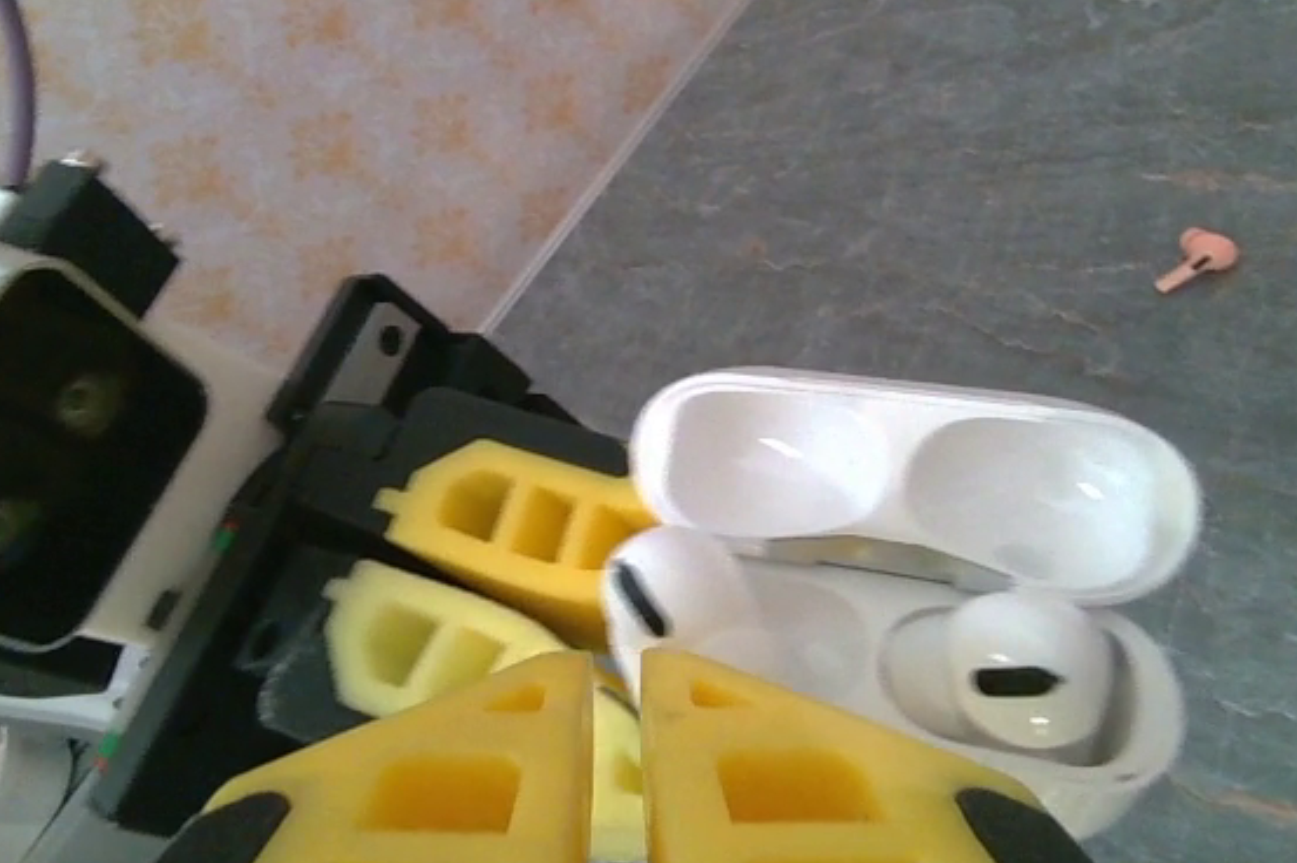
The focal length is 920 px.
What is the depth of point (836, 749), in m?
0.070
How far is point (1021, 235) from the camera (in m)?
0.455
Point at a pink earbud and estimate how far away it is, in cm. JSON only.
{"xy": [1206, 249], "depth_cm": 38.2}
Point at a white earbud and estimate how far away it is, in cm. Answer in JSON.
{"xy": [1009, 671], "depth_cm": 9.2}
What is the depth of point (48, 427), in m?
0.111
